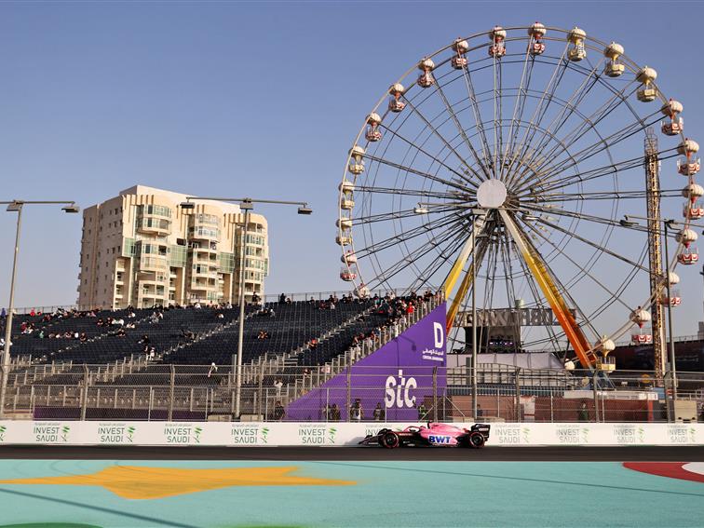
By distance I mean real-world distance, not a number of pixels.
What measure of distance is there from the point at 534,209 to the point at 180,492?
122 ft

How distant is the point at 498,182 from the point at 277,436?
28.2 m

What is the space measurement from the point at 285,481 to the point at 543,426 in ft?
44.4

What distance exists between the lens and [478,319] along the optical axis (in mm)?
58205

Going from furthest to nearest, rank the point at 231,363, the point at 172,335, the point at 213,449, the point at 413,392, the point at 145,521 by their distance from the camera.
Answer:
1. the point at 172,335
2. the point at 231,363
3. the point at 413,392
4. the point at 213,449
5. the point at 145,521

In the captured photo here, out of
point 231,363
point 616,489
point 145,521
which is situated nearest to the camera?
point 145,521

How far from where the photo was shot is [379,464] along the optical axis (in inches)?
718

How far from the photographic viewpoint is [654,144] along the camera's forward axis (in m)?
63.4

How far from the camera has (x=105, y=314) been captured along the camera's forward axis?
53642 mm

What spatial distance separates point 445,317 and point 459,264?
552 centimetres

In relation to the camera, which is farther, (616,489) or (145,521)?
(616,489)

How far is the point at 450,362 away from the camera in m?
61.1

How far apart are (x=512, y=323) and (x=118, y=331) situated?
28.6 meters

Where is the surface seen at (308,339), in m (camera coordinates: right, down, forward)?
(-2.35, 4.09, 40.33)

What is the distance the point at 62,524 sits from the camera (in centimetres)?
991

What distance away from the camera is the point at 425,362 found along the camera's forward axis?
39221 mm

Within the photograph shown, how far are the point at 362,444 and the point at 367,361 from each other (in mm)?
10554

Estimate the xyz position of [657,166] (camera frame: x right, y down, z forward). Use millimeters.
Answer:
(26177, -8367, 64388)

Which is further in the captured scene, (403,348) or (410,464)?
(403,348)

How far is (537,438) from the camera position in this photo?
2546 centimetres

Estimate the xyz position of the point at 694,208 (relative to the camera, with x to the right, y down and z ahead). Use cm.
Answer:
(2006, -327, 4415)

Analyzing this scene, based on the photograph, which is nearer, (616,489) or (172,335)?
(616,489)

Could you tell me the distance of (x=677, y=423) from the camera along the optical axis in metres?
26.8
